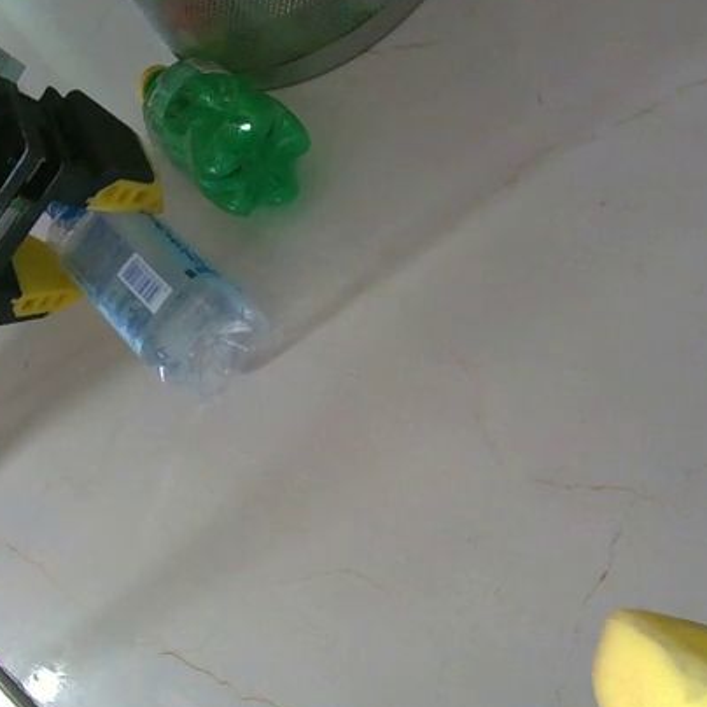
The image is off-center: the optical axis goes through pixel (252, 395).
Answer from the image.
### Along the camera axes (x right, y down, z forward), how far is the bottle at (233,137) from the camera in each direction? Give signed values in cm.
(-0.9, -12.8, 34.0)

### Report the vector from the camera to the label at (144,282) as three numbers in cm, with axes x right, y down, z forward.
(-5.3, -5.6, 34.1)

